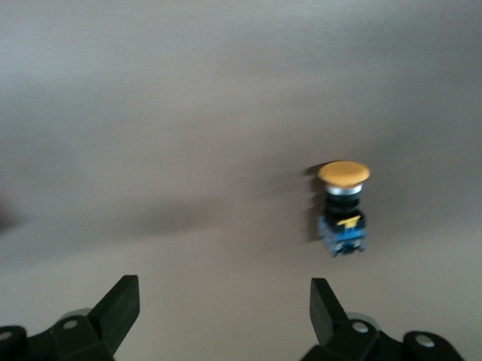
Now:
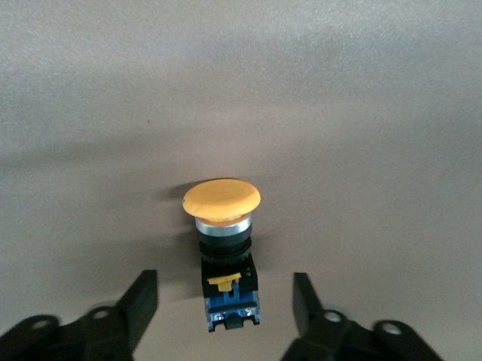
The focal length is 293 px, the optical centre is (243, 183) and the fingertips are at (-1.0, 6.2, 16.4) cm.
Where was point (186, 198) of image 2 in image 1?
[320, 172]
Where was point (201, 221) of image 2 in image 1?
[331, 186]
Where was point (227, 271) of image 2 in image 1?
[347, 216]
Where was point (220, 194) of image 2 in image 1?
[343, 170]
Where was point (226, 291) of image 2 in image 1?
[349, 228]
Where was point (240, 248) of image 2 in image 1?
[354, 203]
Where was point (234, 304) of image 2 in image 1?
[350, 238]
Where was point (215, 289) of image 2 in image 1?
[342, 227]
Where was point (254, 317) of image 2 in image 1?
[360, 246]
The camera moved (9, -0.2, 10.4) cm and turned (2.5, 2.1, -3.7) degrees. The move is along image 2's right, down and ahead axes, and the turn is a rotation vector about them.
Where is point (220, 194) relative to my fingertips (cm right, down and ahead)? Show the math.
Same point in image 1: (343, 170)
Lens distortion: small
Without the rotation = (343, 170) rotated by (-2.5, -2.1, 3.7) degrees = (331, 189)
Parallax in x = 331 − 220 = 111 px
Pixels from centre = 331 − 243 = 88 px
Depth = (focal length × move right − pixels from centre × move ahead) ÷ parallax = (293 × 9 − 88 × 10.4) ÷ 111 = (2637 − 915.2) ÷ 111 = 1721.8 ÷ 111 = 15.5 cm
Right of the camera = (x − centre x) × depth ÷ focal length = (220 − 243) × 15.5 ÷ 293 = -1.2 cm
Down from the camera = (y − centre y) × depth ÷ focal length = (194 − 183) × 15.5 ÷ 293 = 0.6 cm
Offset = (right, down, depth) − fingertips = (-1.2, 0.6, 15.5) − (-1.0, 6.2, 16.4) = (-0.2, -5.6, -0.9) cm
Is that point where the fingertips would close? no
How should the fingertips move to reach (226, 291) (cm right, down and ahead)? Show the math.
Same point in image 1: (349, 228)
Lens distortion: small
Without the rotation = (349, 228) rotated by (-2.5, -2.1, 3.7) degrees = (334, 247)
Parallax in x = 334 − 226 = 108 px
Pixels from centre = 334 − 243 = 91 px
Depth = (focal length × move right − pixels from centre × move ahead) ÷ parallax = (293 × 9 − 91 × 10.4) ÷ 108 = (2637 − 946.4) ÷ 108 = 1690.6 ÷ 108 = 15.7 cm
Right of the camera = (x − centre x) × depth ÷ focal length = (226 − 243) × 15.7 ÷ 293 = -0.9 cm
Down from the camera = (y − centre y) × depth ÷ focal length = (291 − 183) × 15.7 ÷ 293 = 5.8 cm
Offset = (right, down, depth) − fingertips = (-0.9, 5.8, 15.7) − (-1.0, 6.2, 16.4) = (0.1, -0.4, -0.7) cm
Is that point where the fingertips would close? yes
